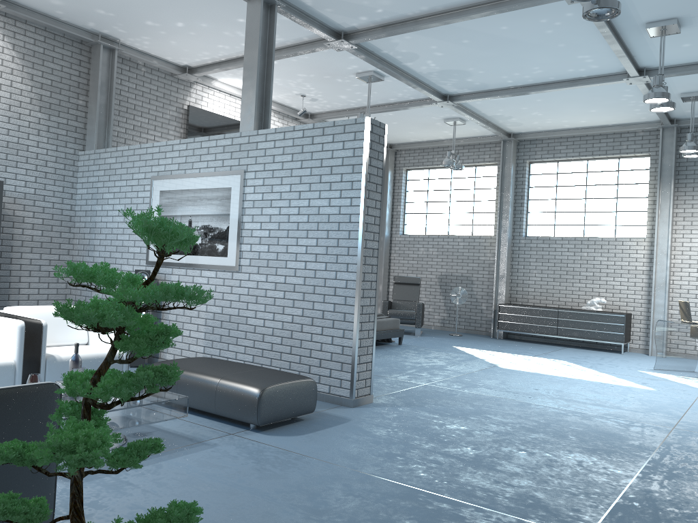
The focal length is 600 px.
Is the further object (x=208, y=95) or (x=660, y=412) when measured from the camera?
(x=208, y=95)

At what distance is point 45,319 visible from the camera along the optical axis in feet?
17.1

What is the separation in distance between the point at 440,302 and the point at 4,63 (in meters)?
8.87

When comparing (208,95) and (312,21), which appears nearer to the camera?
(312,21)

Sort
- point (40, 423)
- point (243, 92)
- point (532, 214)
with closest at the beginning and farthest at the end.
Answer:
point (40, 423) < point (243, 92) < point (532, 214)

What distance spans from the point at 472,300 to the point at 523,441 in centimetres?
809

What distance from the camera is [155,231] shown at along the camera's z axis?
72.0 inches

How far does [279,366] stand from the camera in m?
5.67

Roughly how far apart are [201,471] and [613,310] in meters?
9.27

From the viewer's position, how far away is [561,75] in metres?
8.31

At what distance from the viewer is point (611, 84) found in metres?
8.17

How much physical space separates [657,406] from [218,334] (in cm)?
442

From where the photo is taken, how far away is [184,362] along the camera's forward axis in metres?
4.93

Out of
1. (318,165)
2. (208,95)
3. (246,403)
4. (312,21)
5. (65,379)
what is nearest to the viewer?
(65,379)

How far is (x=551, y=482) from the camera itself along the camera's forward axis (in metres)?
3.54

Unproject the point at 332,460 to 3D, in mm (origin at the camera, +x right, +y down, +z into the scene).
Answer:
(-99, 1226, 3730)

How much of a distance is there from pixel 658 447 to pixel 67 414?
417 centimetres

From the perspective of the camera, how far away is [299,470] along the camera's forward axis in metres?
3.51

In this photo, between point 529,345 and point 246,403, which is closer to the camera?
point 246,403

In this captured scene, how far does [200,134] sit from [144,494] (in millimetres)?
7052

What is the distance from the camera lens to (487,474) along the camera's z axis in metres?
3.61

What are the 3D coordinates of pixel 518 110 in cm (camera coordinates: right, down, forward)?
(284, -254, 1015)

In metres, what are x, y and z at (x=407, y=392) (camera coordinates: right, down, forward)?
(0.57, 1.29, 5.95)
